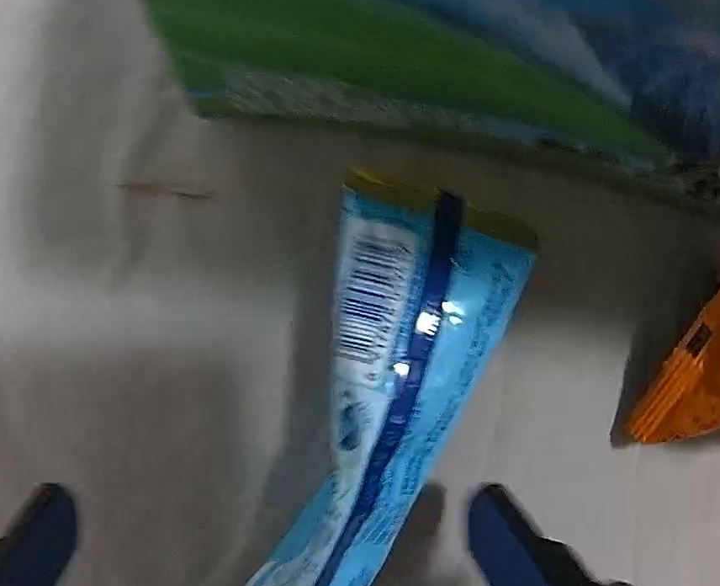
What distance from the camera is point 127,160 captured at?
0.11 metres

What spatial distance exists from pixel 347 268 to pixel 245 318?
2.8 cm

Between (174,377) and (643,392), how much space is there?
0.412 feet

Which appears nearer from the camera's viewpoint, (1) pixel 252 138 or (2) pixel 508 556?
(2) pixel 508 556

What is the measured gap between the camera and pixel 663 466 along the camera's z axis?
0.424ft

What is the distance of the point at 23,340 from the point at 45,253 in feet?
0.07

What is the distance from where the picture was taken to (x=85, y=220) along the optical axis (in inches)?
4.15

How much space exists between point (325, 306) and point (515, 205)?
2.09 inches

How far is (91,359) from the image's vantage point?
0.343ft

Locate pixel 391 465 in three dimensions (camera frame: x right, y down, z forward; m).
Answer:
(0.007, 0.034, 0.099)

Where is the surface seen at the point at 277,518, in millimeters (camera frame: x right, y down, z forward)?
(-18, 52, 110)

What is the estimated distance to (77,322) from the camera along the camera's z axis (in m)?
0.10

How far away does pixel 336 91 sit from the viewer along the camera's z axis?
9.4cm

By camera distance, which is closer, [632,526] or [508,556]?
[508,556]

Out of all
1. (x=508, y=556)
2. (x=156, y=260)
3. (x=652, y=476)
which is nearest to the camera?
(x=508, y=556)

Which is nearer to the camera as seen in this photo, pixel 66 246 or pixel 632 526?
pixel 66 246

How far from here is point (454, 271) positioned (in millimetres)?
99

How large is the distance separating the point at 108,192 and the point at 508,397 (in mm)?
106

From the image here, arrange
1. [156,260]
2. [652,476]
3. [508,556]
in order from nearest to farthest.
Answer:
1. [508,556]
2. [156,260]
3. [652,476]

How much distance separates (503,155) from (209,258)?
2.95 inches

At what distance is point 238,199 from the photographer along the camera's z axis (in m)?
0.11

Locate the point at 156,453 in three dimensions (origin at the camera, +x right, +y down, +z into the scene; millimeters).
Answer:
(-45, 36, 106)

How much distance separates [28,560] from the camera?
0.07 meters
